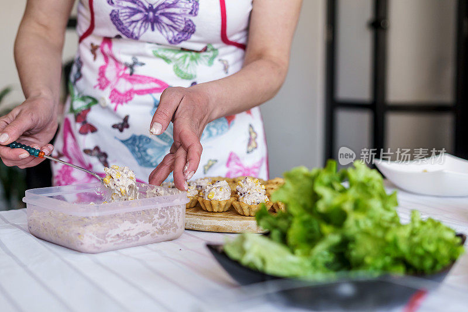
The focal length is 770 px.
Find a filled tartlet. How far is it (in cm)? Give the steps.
Position in the image: (250, 196)
Endpoints: (246, 215), (254, 178)
Apparent size = √((254 − 246)² + (215 − 178)²) = 38 px
Real size ≈ 5.1 cm
Depth = focal length × real size ÷ apparent size = 770 × 5.1 ÷ 38 = 103.3 cm
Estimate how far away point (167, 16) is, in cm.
120.4
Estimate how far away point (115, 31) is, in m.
1.24
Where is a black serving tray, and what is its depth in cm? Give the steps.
Position in the image: (336, 287)
Endpoints: (217, 260), (440, 281)
Apparent size = √((440 − 217)² + (281 − 260)²) = 224 px
Real size ≈ 20.3 cm
Depth = focal length × real size ÷ apparent size = 770 × 20.3 ÷ 224 = 69.8 cm
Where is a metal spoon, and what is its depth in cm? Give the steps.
Position in the image: (44, 156)
Endpoints: (9, 144), (102, 178)
Apparent size = √((102 − 9)² + (178 − 144)²) = 99 px
Real size ≈ 13.8 cm
Depth = focal length × real size ÷ apparent size = 770 × 13.8 ÷ 99 = 107.3 cm
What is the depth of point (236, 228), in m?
1.00
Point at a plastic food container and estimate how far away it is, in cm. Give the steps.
Position in the image: (106, 219)
Endpoints: (27, 215), (184, 218)
Apparent size = √((184 − 27)² + (218 − 215)²) = 157 px
Real size ≈ 18.8 cm
Depth = focal length × real size ÷ apparent size = 770 × 18.8 ÷ 157 = 92.2 cm
